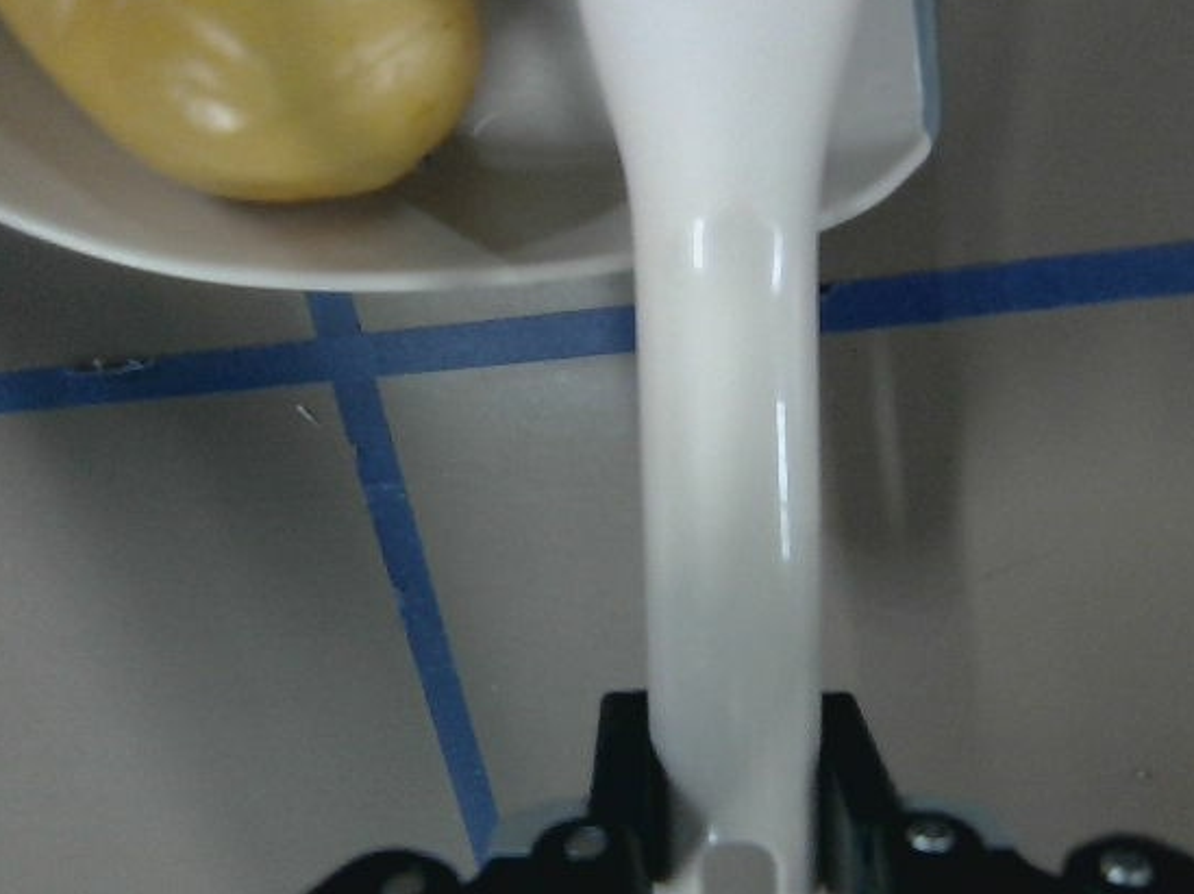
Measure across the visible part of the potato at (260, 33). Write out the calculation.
Actual size ≈ 6.9 cm
Edges: (14, 33), (477, 33)
Apparent size = 477 − 14 = 463 px
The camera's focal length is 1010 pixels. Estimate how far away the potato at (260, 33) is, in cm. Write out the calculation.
Distance = focal length × actual size ÷ apparent size = 1010 × 6.9 ÷ 463 = 15.1 cm
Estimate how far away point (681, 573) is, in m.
0.125
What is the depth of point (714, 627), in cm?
12.4
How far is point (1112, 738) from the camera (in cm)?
22.2
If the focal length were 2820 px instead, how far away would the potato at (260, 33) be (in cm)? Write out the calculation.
Distance = focal length × actual size ÷ apparent size = 2820 × 6.9 ÷ 463 = 42.0 cm
